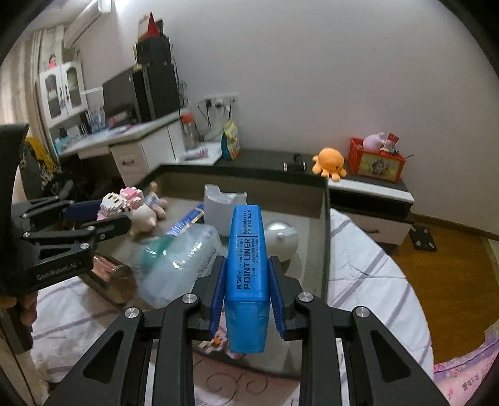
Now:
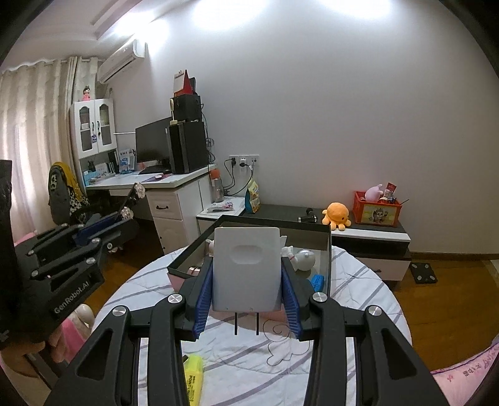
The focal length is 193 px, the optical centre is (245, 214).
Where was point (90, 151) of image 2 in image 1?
[59, 118]
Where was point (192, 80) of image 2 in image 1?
[160, 22]
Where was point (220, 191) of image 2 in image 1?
[195, 138]
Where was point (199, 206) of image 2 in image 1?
[169, 156]
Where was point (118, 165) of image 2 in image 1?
[90, 125]
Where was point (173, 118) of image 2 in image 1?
[137, 64]
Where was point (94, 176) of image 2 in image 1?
[66, 142]
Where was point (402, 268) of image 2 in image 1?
[402, 231]
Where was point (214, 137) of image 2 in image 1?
[186, 80]
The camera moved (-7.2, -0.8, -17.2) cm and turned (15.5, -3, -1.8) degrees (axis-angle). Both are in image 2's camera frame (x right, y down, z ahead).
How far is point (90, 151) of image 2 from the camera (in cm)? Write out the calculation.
Match in image 1: (59, 118)
Lens distortion: too large to triangulate
Depth ~ 158.8 cm
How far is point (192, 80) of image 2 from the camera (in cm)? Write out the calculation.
Match in image 1: (160, 22)
Lens distortion: too large to triangulate
Depth ~ 115.8 cm
